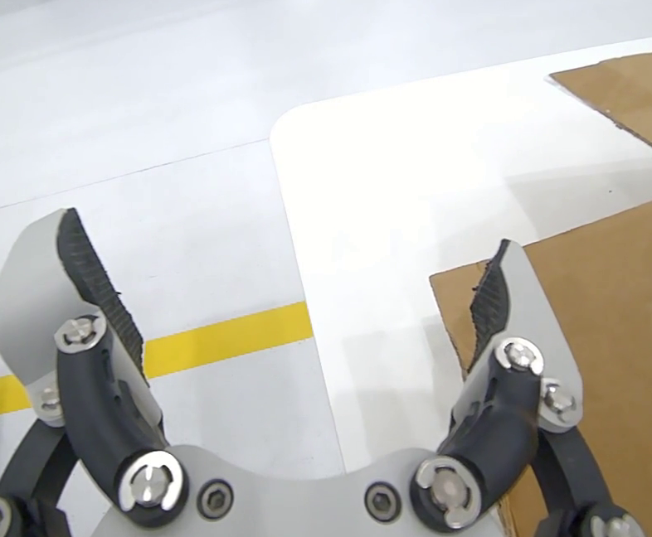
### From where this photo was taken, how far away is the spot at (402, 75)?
The camera is 137.6 centimetres from the spot at (402, 75).

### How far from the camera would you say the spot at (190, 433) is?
About 91.8 centimetres.

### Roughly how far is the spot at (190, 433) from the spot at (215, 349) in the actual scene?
~19.4 centimetres

